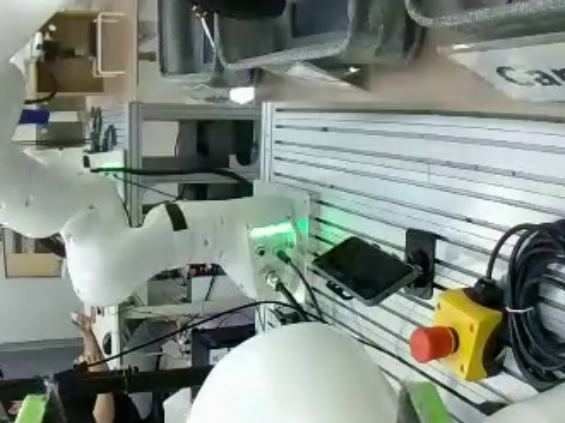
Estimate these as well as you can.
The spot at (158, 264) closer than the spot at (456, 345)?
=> No
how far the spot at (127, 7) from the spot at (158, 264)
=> 164.9 centimeters
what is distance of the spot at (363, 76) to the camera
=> 61.0 centimeters
